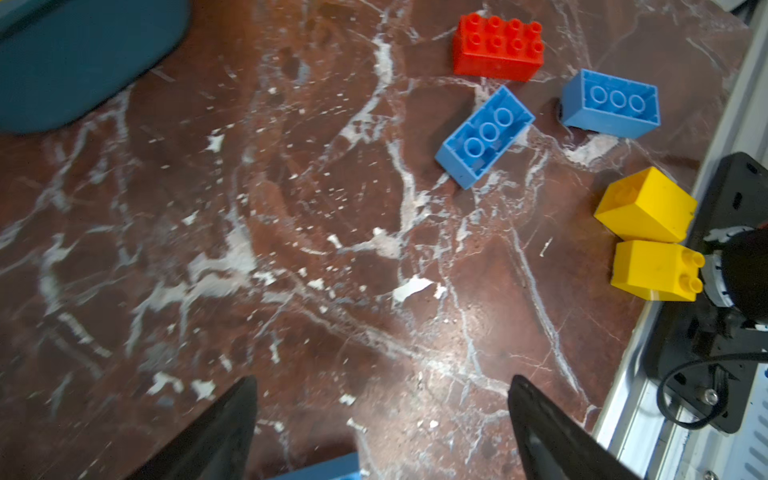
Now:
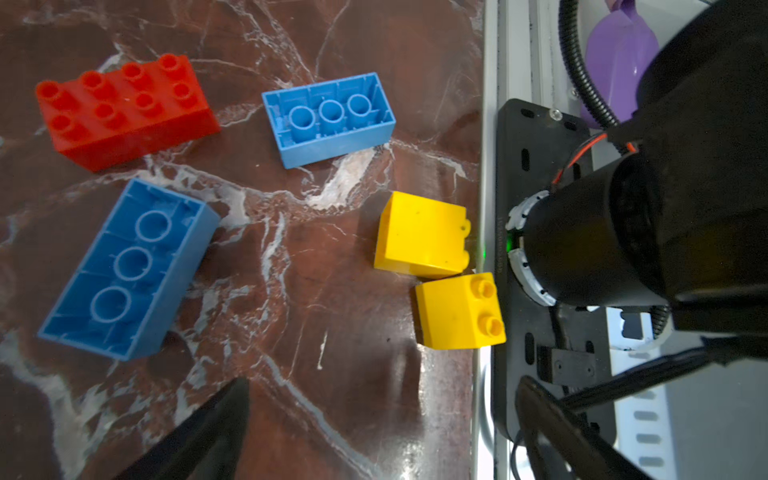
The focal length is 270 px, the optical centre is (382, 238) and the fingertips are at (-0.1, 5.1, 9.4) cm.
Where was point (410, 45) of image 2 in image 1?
[668, 79]
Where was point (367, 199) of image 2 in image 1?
[602, 169]
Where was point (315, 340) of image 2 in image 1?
[543, 237]
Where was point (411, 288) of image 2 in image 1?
[614, 242]
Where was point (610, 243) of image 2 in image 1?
out of view
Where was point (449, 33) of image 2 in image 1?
[701, 83]
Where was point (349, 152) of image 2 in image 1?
[603, 133]
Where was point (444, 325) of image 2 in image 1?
[646, 270]
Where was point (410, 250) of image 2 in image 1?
[652, 207]
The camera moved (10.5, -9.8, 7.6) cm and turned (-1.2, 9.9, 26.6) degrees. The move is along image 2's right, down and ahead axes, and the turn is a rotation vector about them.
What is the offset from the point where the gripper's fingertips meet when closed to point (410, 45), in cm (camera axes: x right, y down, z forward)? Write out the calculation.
In image 1: (668, 79)
Lens distortion: small, but non-square pixels can throw off triangulation
Depth by eye ≈ 19.4 cm
Right of the camera ≈ 2.0 cm
Down from the camera ≈ -13.0 cm
From the fingertips = (right, down, depth) - fingertips = (2.0, -13.0, 19.4) - (-0.1, 5.1, 9.4) = (2.1, -18.1, 10.0) cm
Between the fingers? no
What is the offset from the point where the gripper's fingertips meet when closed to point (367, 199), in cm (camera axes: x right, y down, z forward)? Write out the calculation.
In image 1: (602, 169)
Lens distortion: small
Corrected for the turn = (602, 169) rotated by (1.2, -9.9, -26.6) degrees = (488, 97)
Parallax in x = 488 - 367 = 121 px
Pixels from centre = 488 - 382 = 106 px
Depth = (focal length × move right - pixels from centre × move ahead) / parallax = (270 × 10.5 - 106 × 7.6) / 121 = (2835 - 805.6) / 121 = 2029.4 / 121 = 16.8 cm
Right of the camera = (x - centre x) × depth / focal length = (367 - 382) × 16.8 / 270 = -0.9 cm
Down from the camera = (y - centre y) × depth / focal length = (199 - 238) × 16.8 / 270 = -2.4 cm
From the fingertips = (right, down, depth) - fingertips = (-0.9, -2.4, 16.8) - (-0.1, 5.1, 9.4) = (-0.8, -7.5, 7.4) cm
Between the fingers? no
